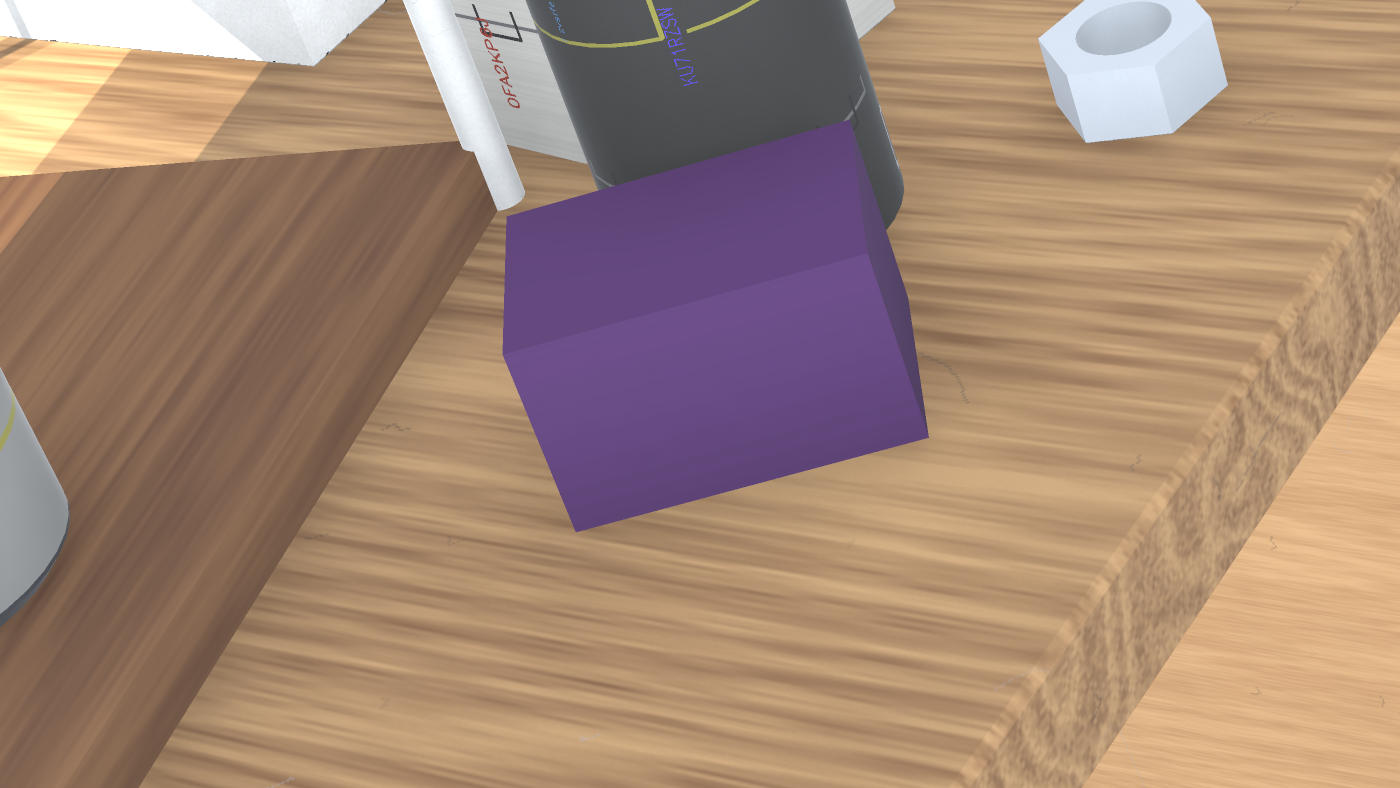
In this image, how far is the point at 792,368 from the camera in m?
0.65

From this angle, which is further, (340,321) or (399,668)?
(340,321)

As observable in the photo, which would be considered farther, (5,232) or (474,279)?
(5,232)

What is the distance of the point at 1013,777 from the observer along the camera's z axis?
58.8 centimetres

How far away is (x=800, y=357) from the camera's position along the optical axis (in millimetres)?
644

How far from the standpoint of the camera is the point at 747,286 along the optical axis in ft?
2.08

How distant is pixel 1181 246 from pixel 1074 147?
0.05 meters

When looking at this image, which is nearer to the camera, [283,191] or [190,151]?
[283,191]

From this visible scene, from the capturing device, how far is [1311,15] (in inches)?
28.96

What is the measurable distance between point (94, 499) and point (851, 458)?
0.508 ft

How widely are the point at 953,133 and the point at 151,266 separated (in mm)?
179

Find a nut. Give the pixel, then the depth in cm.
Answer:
(1132, 66), 70.7 cm

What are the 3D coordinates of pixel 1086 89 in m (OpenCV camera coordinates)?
(0.079, -0.062, 0.713)

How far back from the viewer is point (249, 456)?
0.69 m

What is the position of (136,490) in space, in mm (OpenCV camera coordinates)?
(-112, 19, 694)

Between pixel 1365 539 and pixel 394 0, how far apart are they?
0.53 meters

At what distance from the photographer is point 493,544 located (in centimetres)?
67.0

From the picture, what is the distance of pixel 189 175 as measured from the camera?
0.80 meters
